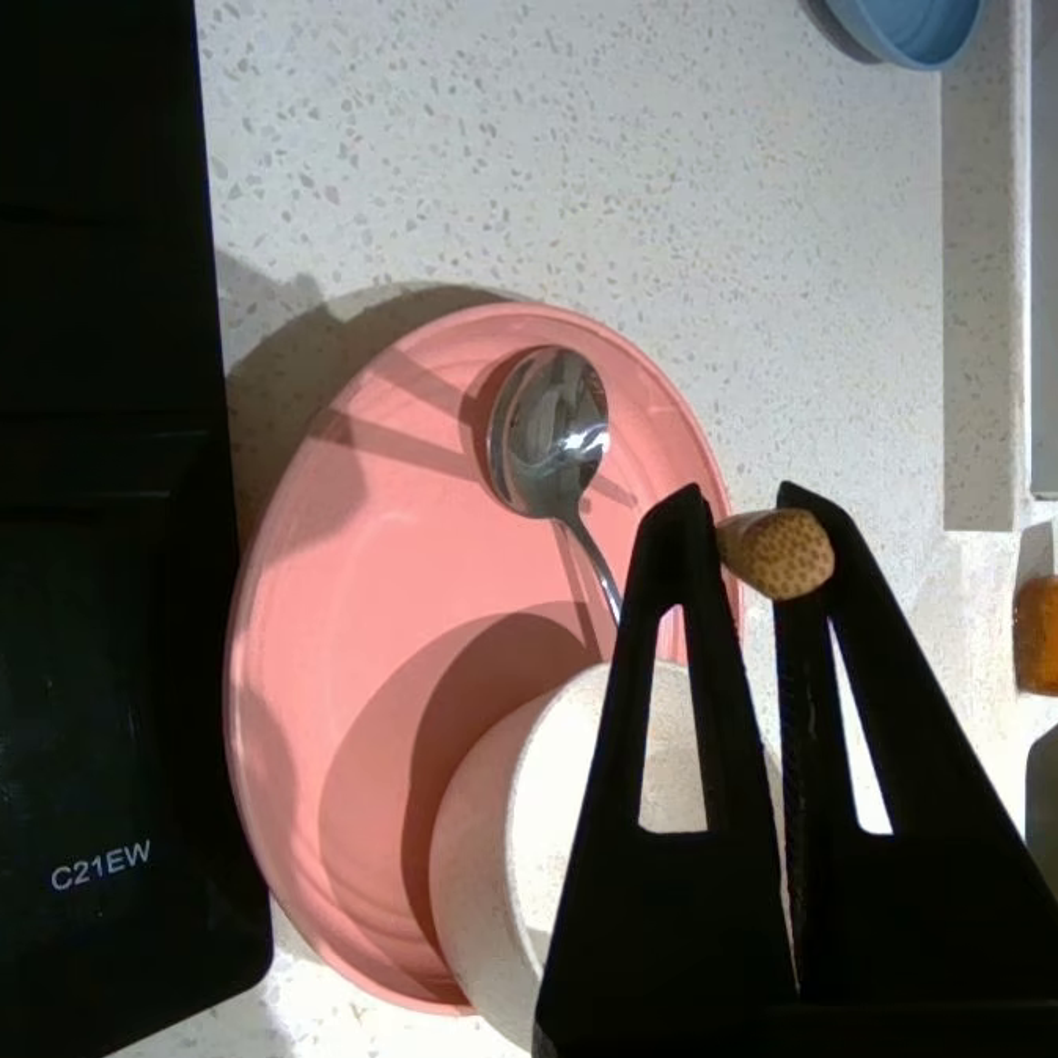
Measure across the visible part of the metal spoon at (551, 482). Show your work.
Physical size ≈ 3.3 cm
Edges: (489, 485), (594, 480)
Size in pixels = √((594 - 489)² + (485 - 480)²) = 105 px
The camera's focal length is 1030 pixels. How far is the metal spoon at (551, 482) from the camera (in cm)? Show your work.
Distance = focal length · physical size / size in pixels = 1030 · 3.3 / 105 = 32.4 cm
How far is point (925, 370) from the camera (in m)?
0.535
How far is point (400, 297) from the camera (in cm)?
28.2
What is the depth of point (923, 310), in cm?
52.8
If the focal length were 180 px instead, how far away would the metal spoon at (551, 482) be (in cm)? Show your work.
Distance = focal length · physical size / size in pixels = 180 · 3.3 / 105 = 5.7 cm
